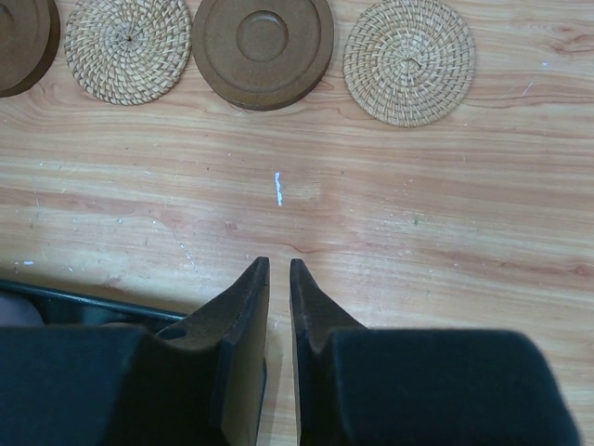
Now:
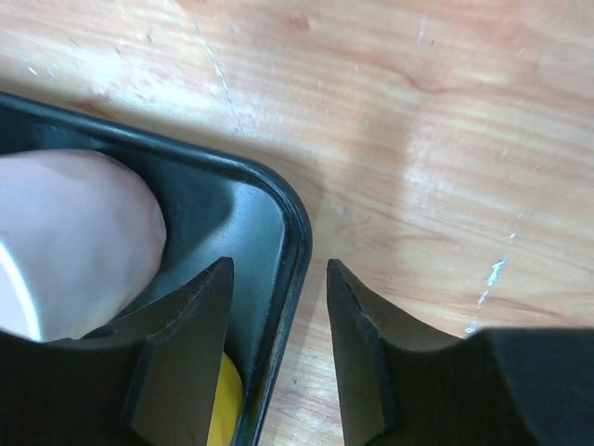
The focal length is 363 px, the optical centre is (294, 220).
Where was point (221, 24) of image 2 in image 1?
[188, 231]
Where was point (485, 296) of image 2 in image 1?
hidden
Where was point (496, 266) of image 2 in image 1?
hidden
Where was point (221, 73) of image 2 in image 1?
[190, 257]
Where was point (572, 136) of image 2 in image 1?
[384, 265]
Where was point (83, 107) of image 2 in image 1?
[103, 287]
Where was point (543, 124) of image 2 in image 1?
[368, 261]
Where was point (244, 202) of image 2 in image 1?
hidden
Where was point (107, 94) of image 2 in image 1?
[119, 277]
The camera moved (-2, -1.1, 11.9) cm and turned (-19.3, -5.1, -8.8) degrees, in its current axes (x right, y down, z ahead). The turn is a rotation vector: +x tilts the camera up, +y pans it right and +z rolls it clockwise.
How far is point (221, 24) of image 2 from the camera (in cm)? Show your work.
In image 1: (188, 231)
Lens distortion: small
With the camera's turn undone = (188, 231) rotated by (19.3, 5.1, 8.8) degrees = (227, 92)
Parallax in y = 92 − 24 = 68 px
Pixels from centre = 92 − 220 = -128 px
Depth = (focal length × move down − pixels from centre × move ahead) ÷ parallax = (363 × (-1.1) − (-128) × 11.9) ÷ 68 = (-399.3 − (-1523.2)) ÷ 68 = 1123.9 ÷ 68 = 16.5 cm
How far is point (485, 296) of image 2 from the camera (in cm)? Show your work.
In image 1: hidden, so can't triangulate
Depth ≈ 17.3 cm
